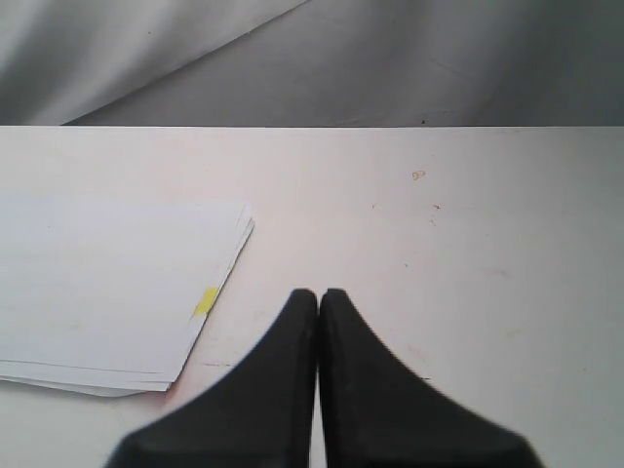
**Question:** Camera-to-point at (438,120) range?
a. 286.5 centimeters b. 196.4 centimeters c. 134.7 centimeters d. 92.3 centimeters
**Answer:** d.

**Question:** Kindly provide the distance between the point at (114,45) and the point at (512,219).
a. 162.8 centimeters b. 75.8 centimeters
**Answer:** b.

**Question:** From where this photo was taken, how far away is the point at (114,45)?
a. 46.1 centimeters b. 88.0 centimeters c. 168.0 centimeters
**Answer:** b.

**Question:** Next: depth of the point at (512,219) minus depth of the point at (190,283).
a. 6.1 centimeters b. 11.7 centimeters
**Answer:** a.

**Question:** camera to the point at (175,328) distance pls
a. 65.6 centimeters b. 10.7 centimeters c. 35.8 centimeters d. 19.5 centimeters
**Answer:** c.

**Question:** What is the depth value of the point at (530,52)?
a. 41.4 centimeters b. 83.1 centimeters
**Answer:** b.

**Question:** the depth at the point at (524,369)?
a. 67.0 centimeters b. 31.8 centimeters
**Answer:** b.

